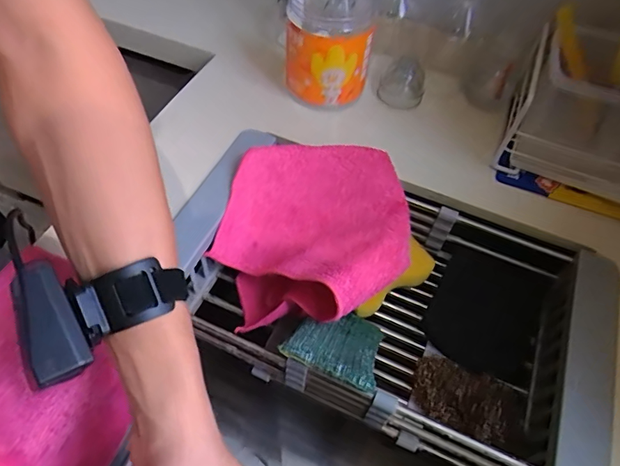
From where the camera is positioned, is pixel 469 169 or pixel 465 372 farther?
pixel 469 169

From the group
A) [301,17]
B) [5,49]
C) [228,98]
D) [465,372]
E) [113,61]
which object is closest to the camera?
[5,49]

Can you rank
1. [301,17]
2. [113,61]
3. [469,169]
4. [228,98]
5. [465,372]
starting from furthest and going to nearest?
[228,98], [469,169], [301,17], [465,372], [113,61]

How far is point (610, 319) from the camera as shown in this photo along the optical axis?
0.426 m

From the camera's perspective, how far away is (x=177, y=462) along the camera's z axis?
0.265 meters

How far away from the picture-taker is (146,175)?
0.955ft

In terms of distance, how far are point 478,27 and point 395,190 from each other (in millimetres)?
293

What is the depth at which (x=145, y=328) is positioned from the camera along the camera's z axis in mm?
280

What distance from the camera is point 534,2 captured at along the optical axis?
50.7cm

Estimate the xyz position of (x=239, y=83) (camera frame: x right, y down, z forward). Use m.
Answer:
(-0.091, -0.195, 0.598)

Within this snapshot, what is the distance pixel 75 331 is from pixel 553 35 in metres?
0.517

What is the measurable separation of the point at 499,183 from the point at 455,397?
0.231 m

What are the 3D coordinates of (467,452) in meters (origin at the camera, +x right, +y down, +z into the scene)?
(0.130, 0.181, 0.379)

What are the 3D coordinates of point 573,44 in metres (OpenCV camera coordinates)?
(0.278, -0.198, 0.484)

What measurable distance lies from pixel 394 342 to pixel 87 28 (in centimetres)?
37.5

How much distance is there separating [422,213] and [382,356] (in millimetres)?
156

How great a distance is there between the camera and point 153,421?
0.275 meters

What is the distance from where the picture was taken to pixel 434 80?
62.2cm

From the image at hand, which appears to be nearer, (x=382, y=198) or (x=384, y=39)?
(x=382, y=198)

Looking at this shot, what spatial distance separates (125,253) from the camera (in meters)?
0.277

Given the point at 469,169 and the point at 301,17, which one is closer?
the point at 301,17

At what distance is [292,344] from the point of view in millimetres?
366

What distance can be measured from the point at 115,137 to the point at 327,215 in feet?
0.761
